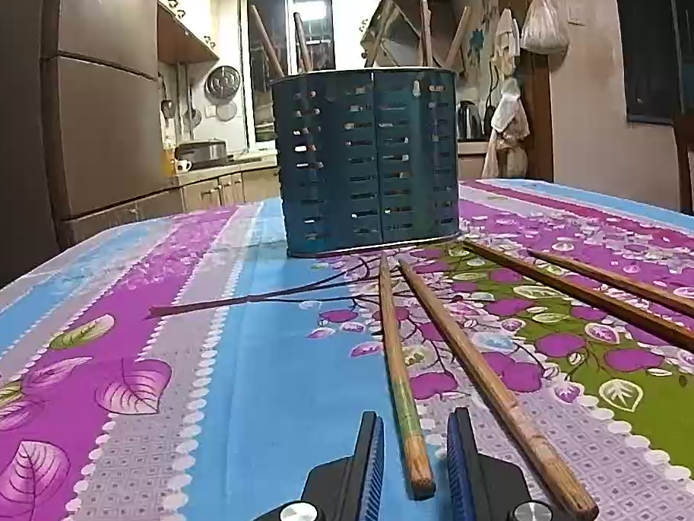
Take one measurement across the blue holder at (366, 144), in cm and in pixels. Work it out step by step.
True size: about 14.0 cm
Opposite edges: (278, 167), (456, 152)
Size in pixels = sqrt((456 - 278)^2 + (167 - 152)^2) = 179 px
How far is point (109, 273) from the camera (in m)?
0.367
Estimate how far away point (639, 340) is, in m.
0.185
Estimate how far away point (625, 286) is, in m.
0.244
